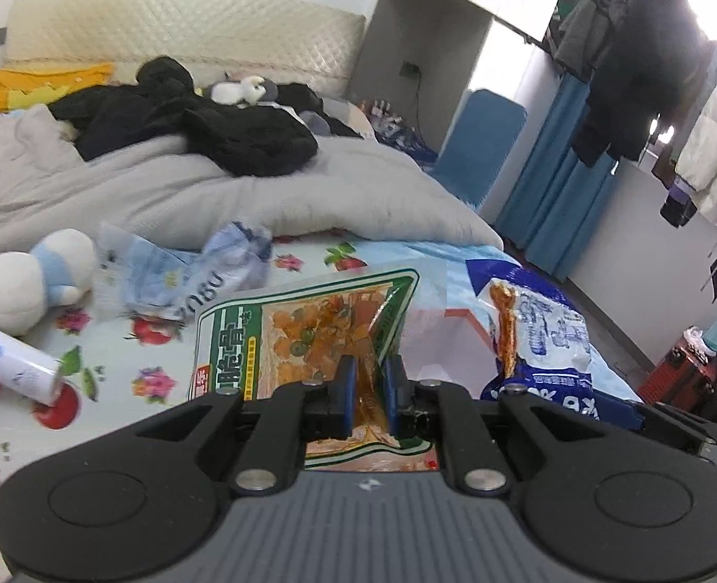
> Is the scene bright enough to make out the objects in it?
Yes, the room is well lit and the main objects are easy to make out.
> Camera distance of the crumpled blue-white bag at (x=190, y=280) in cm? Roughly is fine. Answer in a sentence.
The distance between the camera and the crumpled blue-white bag at (x=190, y=280) comes out to 52 centimeters.
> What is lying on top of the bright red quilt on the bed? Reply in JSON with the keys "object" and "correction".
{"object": "a dark, bunched-up garment or cloth, among other items", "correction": "The quilt is grey, not bright red."}
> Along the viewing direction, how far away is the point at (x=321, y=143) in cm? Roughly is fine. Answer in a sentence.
The image puts the point at (x=321, y=143) at a depth of 111 centimeters.
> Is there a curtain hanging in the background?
Yes, a blue curtain hangs in the background on the right.
